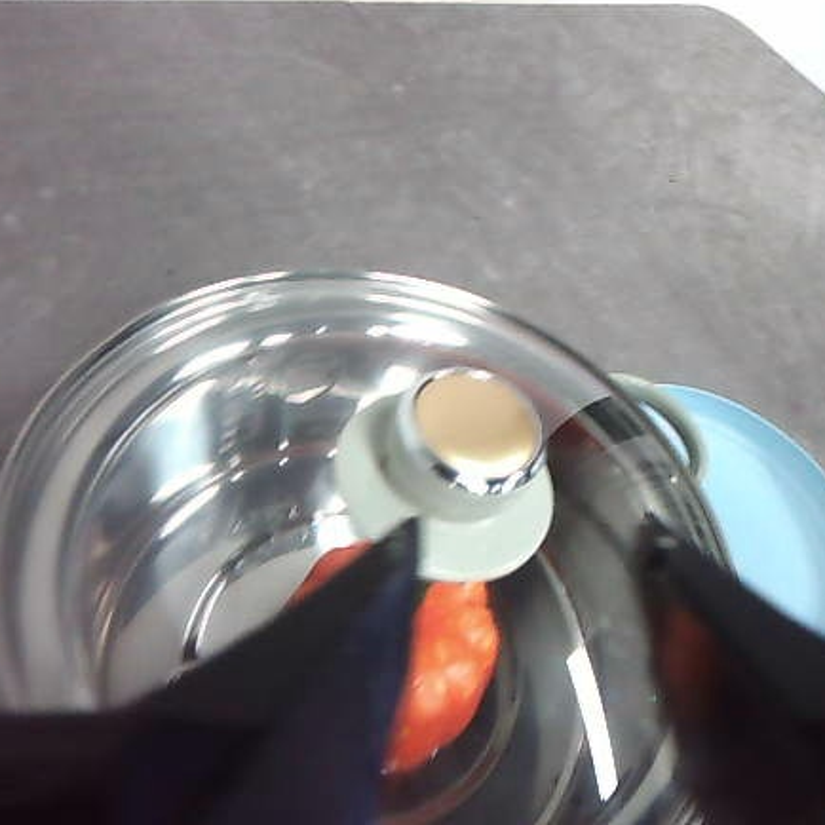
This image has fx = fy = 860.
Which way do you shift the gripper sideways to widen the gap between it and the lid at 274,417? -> right
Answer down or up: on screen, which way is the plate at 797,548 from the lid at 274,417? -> down
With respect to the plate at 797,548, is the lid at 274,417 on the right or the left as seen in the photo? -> left
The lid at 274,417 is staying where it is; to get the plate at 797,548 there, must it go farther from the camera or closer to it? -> closer
